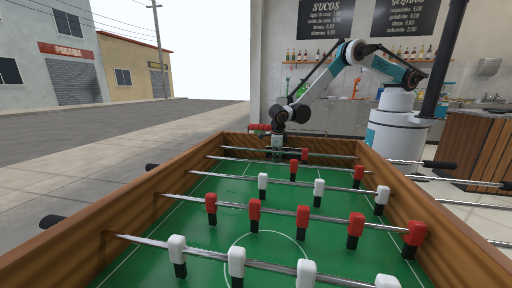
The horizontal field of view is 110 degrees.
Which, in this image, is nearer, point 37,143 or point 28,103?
point 37,143

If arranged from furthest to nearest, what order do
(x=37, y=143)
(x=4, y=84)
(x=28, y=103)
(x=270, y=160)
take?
(x=28, y=103)
(x=4, y=84)
(x=37, y=143)
(x=270, y=160)

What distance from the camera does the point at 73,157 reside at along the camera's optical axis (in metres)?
2.962

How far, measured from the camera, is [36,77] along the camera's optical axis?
8.911 m

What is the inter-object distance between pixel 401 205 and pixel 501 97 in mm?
5783

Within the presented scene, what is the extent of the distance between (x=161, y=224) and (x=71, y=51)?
49.122 ft

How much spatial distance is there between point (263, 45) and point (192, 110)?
21.446 feet

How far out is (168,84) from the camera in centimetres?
1807.9

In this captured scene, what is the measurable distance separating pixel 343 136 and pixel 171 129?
173.50 inches

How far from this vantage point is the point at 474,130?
6.760 ft

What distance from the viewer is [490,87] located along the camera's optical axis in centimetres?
386.3

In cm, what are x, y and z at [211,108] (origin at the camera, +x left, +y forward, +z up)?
(267.7, 1093.7, 213.5)

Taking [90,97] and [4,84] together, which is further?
[90,97]

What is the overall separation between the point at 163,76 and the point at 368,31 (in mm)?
15774

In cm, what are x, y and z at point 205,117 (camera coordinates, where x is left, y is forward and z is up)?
(192.3, 692.2, 100.9)

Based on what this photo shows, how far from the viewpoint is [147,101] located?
13.712 meters

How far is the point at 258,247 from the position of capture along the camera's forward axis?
1.477 ft

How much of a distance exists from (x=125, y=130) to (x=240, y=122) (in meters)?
3.413

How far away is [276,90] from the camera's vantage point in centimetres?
477.9

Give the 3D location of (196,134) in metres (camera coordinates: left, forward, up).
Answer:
(1.465, 4.478, 0.234)

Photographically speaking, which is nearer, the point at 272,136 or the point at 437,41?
the point at 272,136

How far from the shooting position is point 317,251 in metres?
0.441

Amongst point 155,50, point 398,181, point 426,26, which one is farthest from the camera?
point 155,50
